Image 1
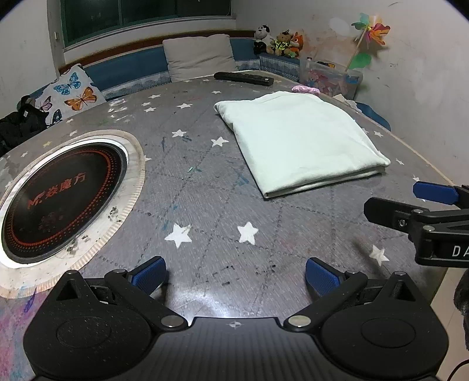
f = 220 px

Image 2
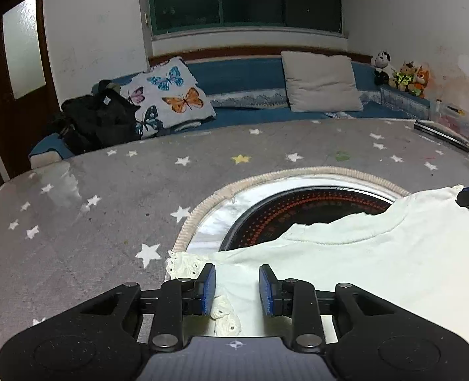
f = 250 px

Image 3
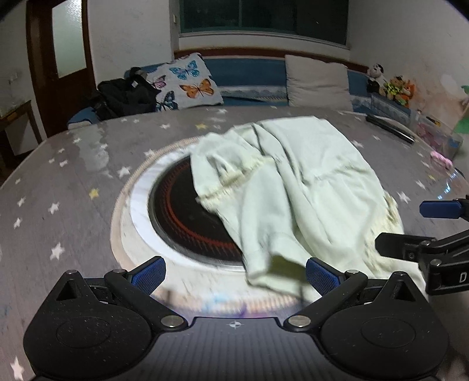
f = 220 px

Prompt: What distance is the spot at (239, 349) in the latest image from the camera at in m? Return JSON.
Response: {"value_m": 0.048}

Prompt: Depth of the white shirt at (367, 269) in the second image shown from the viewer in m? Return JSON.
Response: {"value_m": 0.173}

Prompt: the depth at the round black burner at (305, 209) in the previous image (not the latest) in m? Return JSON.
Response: {"value_m": 0.252}

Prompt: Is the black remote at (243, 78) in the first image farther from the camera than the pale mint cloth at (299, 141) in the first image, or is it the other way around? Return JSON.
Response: {"value": "black remote"}

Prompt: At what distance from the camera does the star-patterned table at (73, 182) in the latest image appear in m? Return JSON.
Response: {"value_m": 0.287}

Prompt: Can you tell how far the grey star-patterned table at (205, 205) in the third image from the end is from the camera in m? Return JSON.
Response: {"value_m": 0.207}

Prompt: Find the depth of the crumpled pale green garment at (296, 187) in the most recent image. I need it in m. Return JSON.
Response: {"value_m": 0.210}

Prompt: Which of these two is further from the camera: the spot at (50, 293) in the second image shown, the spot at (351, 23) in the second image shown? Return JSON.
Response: {"value": "spot at (351, 23) in the second image shown"}

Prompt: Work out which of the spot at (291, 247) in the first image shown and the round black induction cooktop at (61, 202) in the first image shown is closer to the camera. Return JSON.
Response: {"value": "spot at (291, 247) in the first image shown"}

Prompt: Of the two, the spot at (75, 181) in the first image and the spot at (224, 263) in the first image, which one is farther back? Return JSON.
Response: {"value": "spot at (75, 181) in the first image"}

